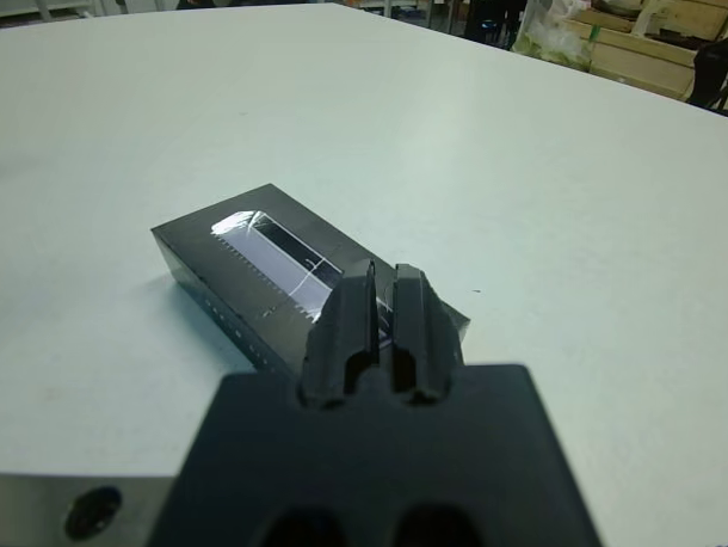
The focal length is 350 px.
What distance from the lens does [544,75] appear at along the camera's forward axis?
0.458 m

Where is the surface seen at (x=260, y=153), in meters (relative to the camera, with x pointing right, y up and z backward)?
(-0.072, 0.084, -0.258)

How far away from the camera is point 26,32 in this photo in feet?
1.716

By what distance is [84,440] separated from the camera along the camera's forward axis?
0.109m

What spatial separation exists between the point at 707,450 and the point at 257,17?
0.783 meters

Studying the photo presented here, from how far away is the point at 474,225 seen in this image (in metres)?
0.202

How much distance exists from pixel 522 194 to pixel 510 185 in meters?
0.012

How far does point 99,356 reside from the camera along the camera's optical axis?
0.429 feet

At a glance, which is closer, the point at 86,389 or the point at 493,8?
the point at 86,389

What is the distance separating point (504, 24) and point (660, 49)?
2.094m

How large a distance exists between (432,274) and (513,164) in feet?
0.479

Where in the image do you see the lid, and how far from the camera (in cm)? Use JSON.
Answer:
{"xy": [277, 253], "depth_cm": 14.2}

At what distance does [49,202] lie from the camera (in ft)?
0.663

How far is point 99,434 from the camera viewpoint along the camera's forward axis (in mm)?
110

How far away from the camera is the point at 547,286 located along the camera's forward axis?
16.6cm

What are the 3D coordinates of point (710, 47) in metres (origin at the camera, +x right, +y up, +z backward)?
(1.510, 0.992, -1.440)

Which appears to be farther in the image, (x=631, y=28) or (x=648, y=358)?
(x=631, y=28)

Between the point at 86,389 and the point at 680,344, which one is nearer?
the point at 86,389
